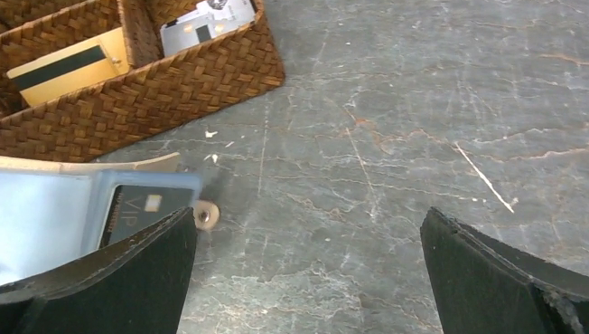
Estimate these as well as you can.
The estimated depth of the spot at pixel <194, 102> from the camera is 13 inches.
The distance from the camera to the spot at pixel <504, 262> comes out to 3 inches.
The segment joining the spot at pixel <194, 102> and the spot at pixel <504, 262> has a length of 12 inches.
